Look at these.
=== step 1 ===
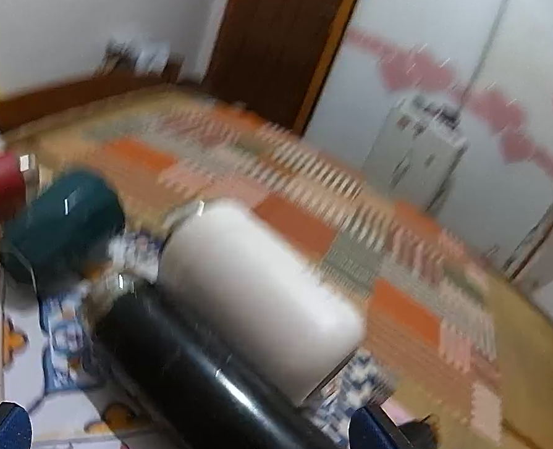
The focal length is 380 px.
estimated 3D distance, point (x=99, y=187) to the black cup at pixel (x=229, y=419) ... 19 cm
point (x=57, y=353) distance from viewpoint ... 20 cm
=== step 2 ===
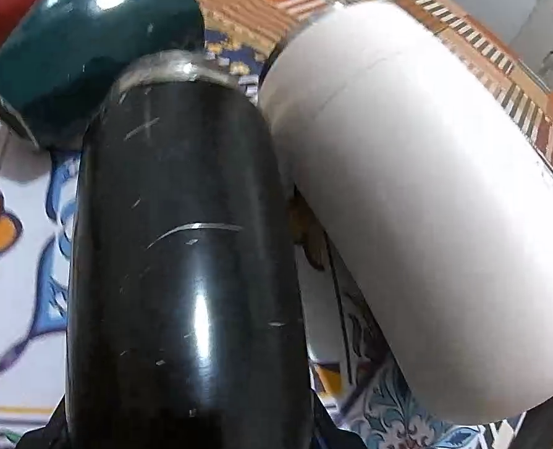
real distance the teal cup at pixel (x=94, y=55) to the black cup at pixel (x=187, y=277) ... 10 cm
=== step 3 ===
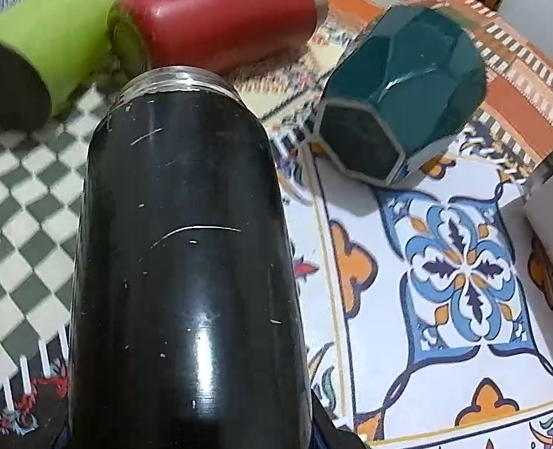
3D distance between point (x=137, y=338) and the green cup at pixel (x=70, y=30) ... 16 cm
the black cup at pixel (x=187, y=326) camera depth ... 7 cm
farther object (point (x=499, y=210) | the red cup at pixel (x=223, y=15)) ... point (x=499, y=210)
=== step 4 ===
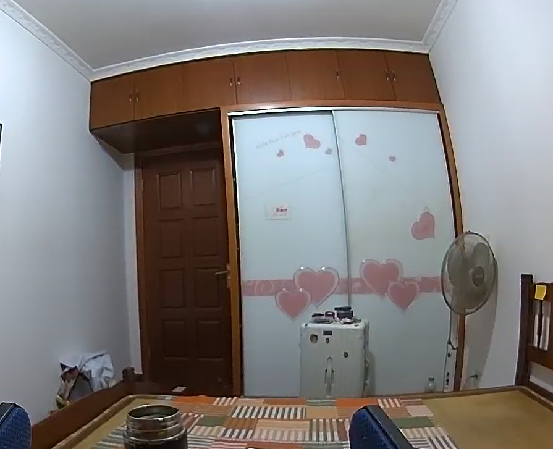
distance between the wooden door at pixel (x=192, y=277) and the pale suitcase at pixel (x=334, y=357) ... 150 cm
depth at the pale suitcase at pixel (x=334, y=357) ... 195 cm
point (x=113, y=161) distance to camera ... 297 cm
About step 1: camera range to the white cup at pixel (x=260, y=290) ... 22 cm
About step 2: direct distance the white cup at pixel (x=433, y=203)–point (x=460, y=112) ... 3 cm
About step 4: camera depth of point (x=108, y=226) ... 278 cm
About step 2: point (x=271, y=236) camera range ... 9 cm
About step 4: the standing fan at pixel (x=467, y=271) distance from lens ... 183 cm
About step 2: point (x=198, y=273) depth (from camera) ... 7 cm
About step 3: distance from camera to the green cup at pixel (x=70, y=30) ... 15 cm
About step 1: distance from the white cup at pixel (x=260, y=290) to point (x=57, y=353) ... 13 cm
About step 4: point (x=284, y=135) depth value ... 253 cm
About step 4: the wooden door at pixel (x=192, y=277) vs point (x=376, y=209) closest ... point (x=376, y=209)
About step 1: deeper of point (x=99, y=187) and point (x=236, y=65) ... point (x=236, y=65)
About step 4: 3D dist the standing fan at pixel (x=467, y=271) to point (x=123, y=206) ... 267 cm
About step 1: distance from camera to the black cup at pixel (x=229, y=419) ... 16 cm
